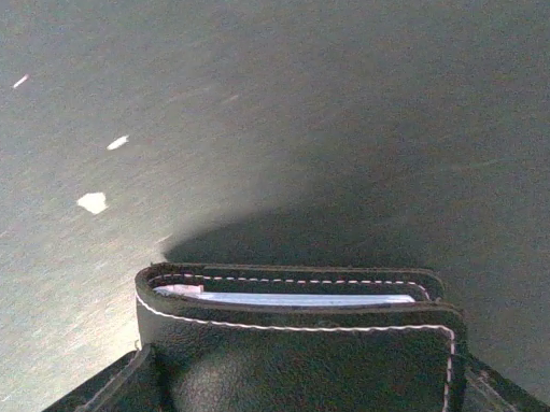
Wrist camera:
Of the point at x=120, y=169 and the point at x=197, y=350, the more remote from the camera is the point at x=120, y=169.
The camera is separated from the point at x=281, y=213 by 4.1 inches.
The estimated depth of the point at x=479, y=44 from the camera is 3.5 inches.
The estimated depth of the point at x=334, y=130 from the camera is 3.8 inches.
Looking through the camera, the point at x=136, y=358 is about 3.3 inches away.
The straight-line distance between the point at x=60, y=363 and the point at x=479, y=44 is 5.5 inches.
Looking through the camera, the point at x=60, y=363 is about 5.0 inches away.
